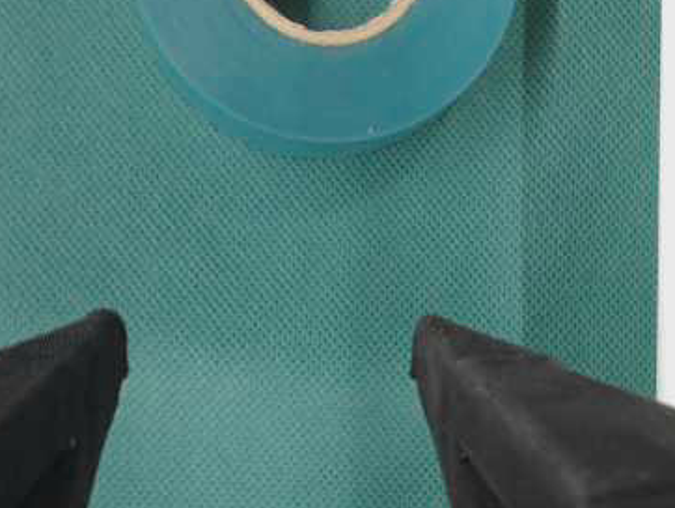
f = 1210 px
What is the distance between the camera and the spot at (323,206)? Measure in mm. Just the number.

236

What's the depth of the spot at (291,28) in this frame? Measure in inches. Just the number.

8.6

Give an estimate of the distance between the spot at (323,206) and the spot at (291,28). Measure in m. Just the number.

0.036

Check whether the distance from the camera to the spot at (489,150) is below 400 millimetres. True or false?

true

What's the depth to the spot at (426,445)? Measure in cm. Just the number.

23.5

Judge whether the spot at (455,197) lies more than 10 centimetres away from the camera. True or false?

true

